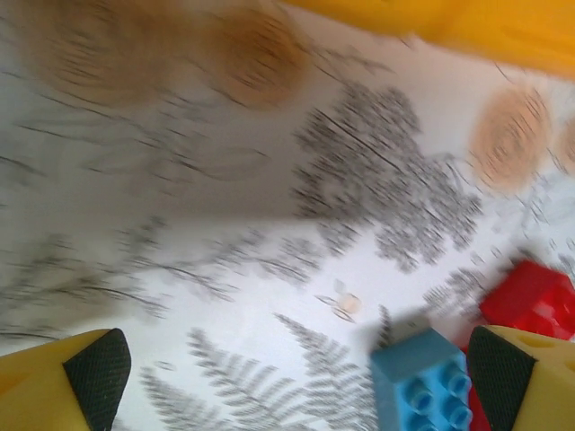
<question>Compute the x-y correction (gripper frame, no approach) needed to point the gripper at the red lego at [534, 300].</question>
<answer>10.1 cm right; 2.4 cm down</answer>
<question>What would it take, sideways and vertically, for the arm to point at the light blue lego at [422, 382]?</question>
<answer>4.7 cm right; 3.9 cm down</answer>
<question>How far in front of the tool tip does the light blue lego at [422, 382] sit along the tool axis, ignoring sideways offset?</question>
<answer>about 2.0 cm</answer>
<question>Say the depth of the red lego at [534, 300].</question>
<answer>about 14.7 cm</answer>
